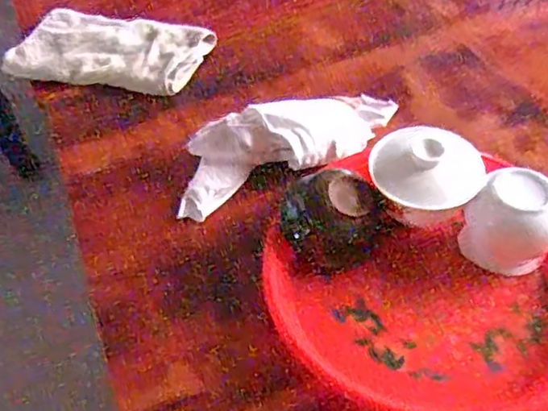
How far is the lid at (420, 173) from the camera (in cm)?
45.7
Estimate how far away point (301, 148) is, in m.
0.528
